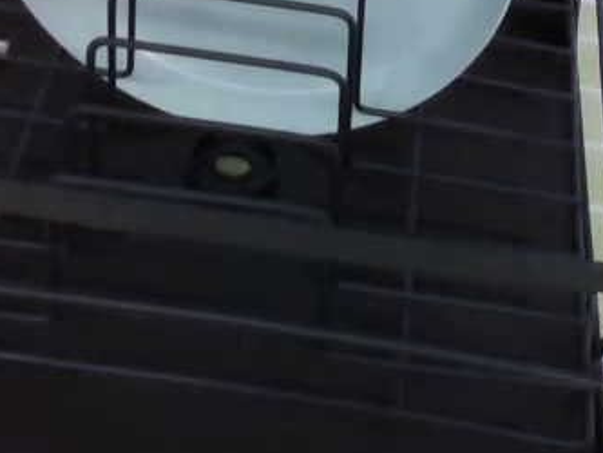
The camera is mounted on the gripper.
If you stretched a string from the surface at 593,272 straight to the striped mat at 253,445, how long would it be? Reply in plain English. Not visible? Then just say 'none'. none
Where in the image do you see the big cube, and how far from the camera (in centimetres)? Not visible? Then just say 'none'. none
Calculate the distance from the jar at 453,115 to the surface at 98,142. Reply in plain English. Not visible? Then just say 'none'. none
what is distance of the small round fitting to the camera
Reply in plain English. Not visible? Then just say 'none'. That's 44.7cm.
